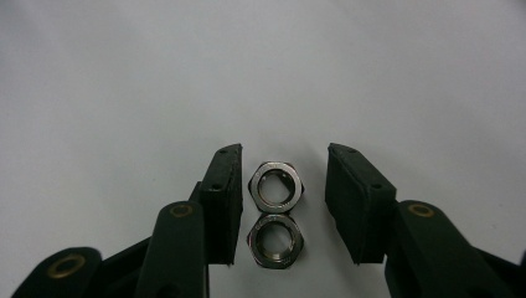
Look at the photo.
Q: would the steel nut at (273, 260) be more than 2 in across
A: No
